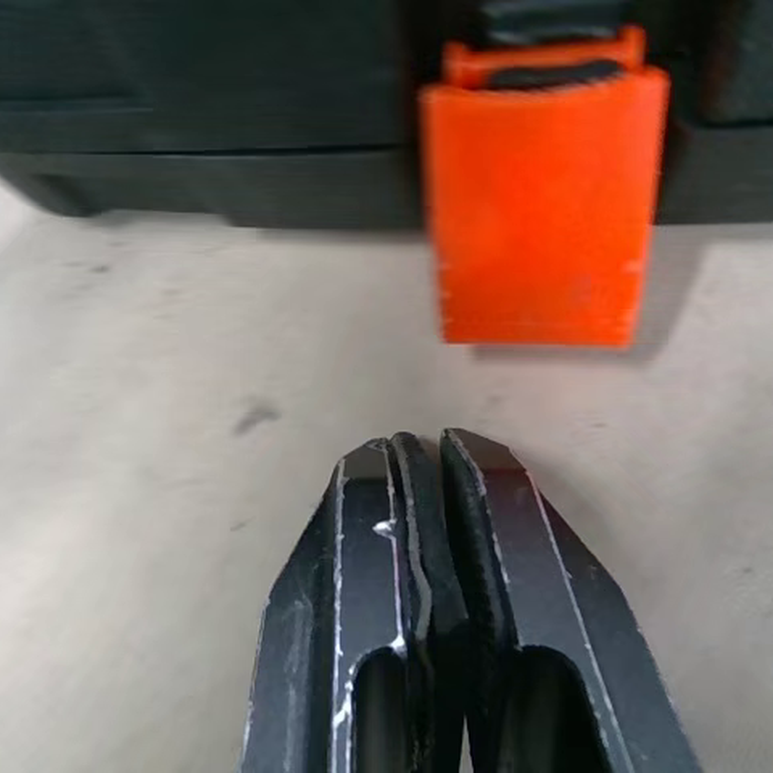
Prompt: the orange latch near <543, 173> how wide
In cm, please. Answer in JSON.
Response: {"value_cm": 2.6}

